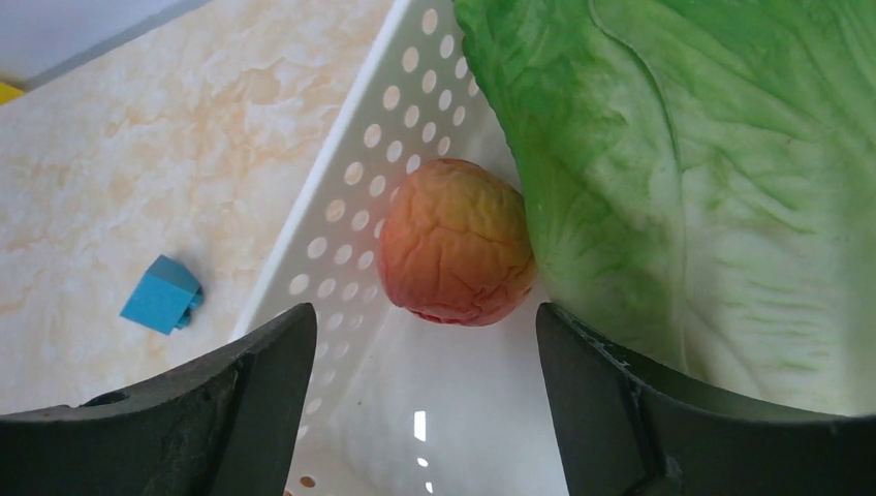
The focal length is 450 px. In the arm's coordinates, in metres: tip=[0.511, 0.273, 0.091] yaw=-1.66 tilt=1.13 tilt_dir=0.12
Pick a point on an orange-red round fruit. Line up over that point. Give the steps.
Orange-red round fruit: pixel (455, 253)
Going straight down, the gripper lands at: (426, 312)
Offset right in the picture ≈ 0.014 m
Offset up in the picture ≈ 0.016 m
Picture right, in the arm's axes = (cos(yaw), sin(yaw)) = (cos(-1.66), sin(-1.66)) = (-0.089, -0.996)
Picture up, in the arm's axes = (-sin(yaw), cos(yaw)) = (0.996, -0.089)
Move = offset right * picture right + offset up * picture up = 0.014 * (-0.089, -0.996) + 0.016 * (0.996, -0.089) = (0.015, -0.015) m
New position = tip + move = (0.511, 0.273) + (0.015, -0.015) = (0.526, 0.258) m
Distance to move = sqrt(0.015^2 + (-0.015)^2) = 0.021 m
Already lined up (within 0.02 m)? 0.021 >= 0.02, so no
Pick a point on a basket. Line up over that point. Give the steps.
Basket: pixel (427, 423)
Going straight down, the gripper lands at: (426, 312)
Offset right in the picture ≈ -0.029 m
Offset up in the picture ≈ -0.047 m
Picture right, in the arm's axes = (cos(yaw), sin(yaw)) = (cos(-1.66), sin(-1.66)) = (-0.089, -0.996)
Picture up, in the arm's axes = (-sin(yaw), cos(yaw)) = (0.996, -0.089)
Move = offset right * picture right + offset up * picture up = -0.029 * (-0.089, -0.996) + (-0.047) * (0.996, -0.089) = (-0.044, 0.033) m
New position = tip + move = (0.511, 0.273) + (-0.044, 0.033) = (0.467, 0.306) m
Distance to move = sqrt((-0.044)^2 + 0.033^2) = 0.055 m
Already lined up (within 0.02 m)? 0.055 >= 0.02, so no
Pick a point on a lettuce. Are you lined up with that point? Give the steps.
Lettuce: pixel (685, 107)
Going straight down, the gripper lands at: (426, 312)
Offset right in the picture ≈ 0.077 m
Offset up in the picture ≈ 0.036 m
Picture right, in the arm's axes = (cos(yaw), sin(yaw)) = (cos(-1.66), sin(-1.66)) = (-0.089, -0.996)
Picture up, in the arm's axes = (-sin(yaw), cos(yaw)) = (0.996, -0.089)
Move = offset right * picture right + offset up * picture up = 0.077 * (-0.089, -0.996) + 0.036 * (0.996, -0.089) = (0.029, -0.080) m
New position = tip + move = (0.511, 0.273) + (0.029, -0.080) = (0.540, 0.193) m
Distance to move = sqrt(0.029^2 + (-0.080)^2) = 0.085 m
Lined up (within 0.02 m)? 0.085 >= 0.02, so no
